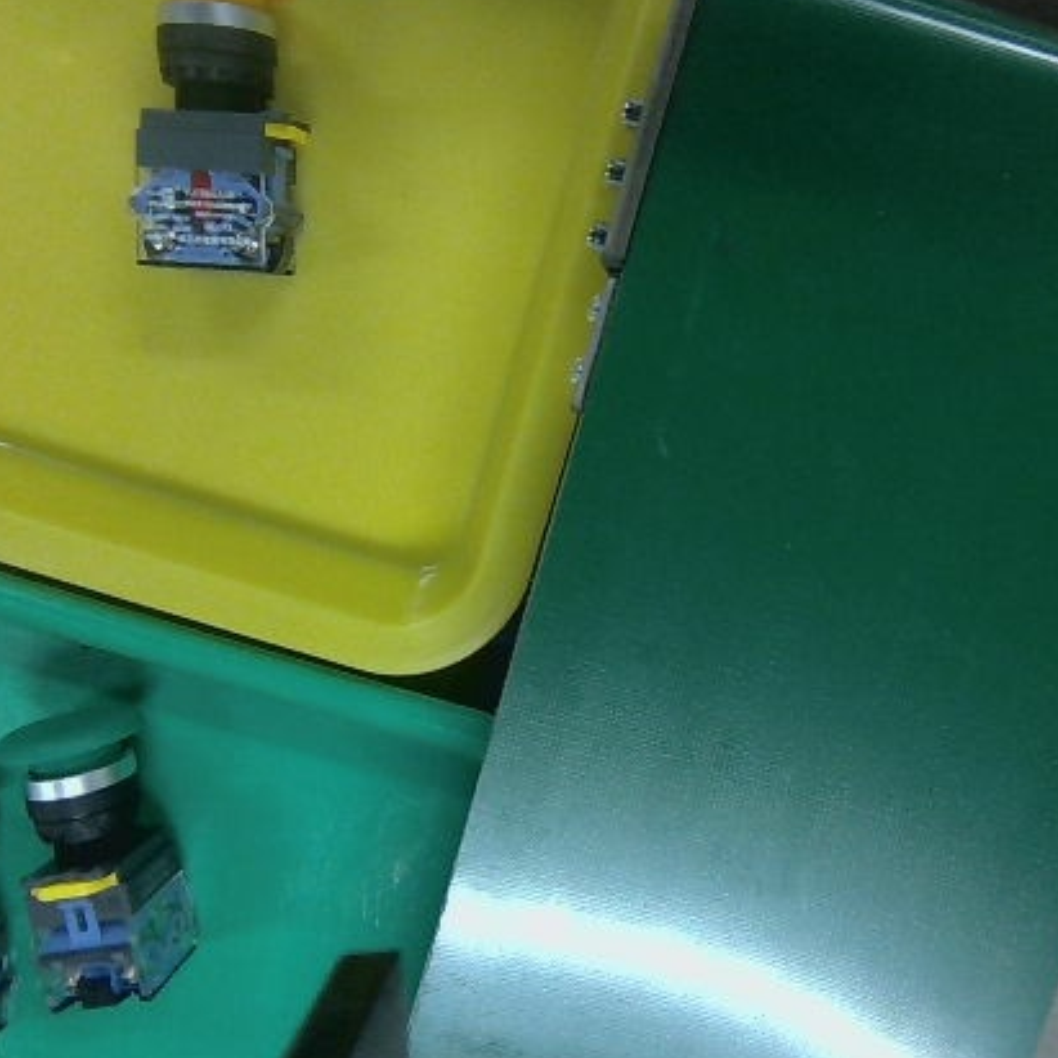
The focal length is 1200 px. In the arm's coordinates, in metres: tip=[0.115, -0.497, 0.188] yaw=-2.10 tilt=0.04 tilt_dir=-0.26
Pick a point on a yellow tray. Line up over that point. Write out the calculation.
Yellow tray: pixel (310, 462)
Going straight down, the gripper lands at: (729, 745)
Gap right in the image ≈ -0.117 m
Gap up in the image ≈ 0.069 m
Image right, in the arm's axes = (cos(yaw), sin(yaw)) = (cos(-2.10), sin(-2.10)) = (-0.505, -0.863)
Image up, in the arm's axes = (-sin(yaw), cos(yaw)) = (0.863, -0.505)
Move = gap right · image right + gap up · image up = -0.117 · (-0.505, -0.863) + 0.069 · (0.863, -0.505) = (0.119, 0.066) m
Goal = tip + move = (0.115, -0.497) + (0.119, 0.066) = (0.234, -0.431) m
Distance to move = √(0.119² + 0.066²) = 0.136 m
Lined up before moving (within 0.02 m)? 0.136 ≥ 0.02, so no
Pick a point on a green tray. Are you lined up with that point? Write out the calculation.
Green tray: pixel (310, 783)
Going straight down, the gripper lands at: (729, 745)
Gap right in the image ≈ -0.121 m
Gap up in the image ≈ -0.027 m
Image right, in the arm's axes = (cos(yaw), sin(yaw)) = (cos(-2.10), sin(-2.10)) = (-0.505, -0.863)
Image up, in the arm's axes = (-sin(yaw), cos(yaw)) = (0.863, -0.505)
Move = gap right · image right + gap up · image up = -0.121 · (-0.505, -0.863) + (-0.027) · (0.863, -0.505) = (0.038, 0.118) m
Goal = tip + move = (0.115, -0.497) + (0.038, 0.118) = (0.153, -0.379) m
Distance to move = √(0.038² + 0.118²) = 0.124 m
Lined up (within 0.02 m)? 0.124 ≥ 0.02, so no
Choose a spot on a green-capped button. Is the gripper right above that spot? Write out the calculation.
Green-capped button: pixel (68, 745)
Going straight down, the gripper lands at: (729, 745)
Gap right in the image ≈ -0.173 m
Gap up in the image ≈ -0.005 m
Image right, in the arm's axes = (cos(yaw), sin(yaw)) = (cos(-2.10), sin(-2.10)) = (-0.505, -0.863)
Image up, in the arm's axes = (-sin(yaw), cos(yaw)) = (0.863, -0.505)
Move = gap right · image right + gap up · image up = -0.173 · (-0.505, -0.863) + (-0.005) · (0.863, -0.505) = (0.083, 0.152) m
Goal = tip + move = (0.115, -0.497) + (0.083, 0.152) = (0.198, -0.345) m
Distance to move = √(0.083² + 0.152²) = 0.173 m
Lined up (within 0.02 m)? 0.173 ≥ 0.02, so no
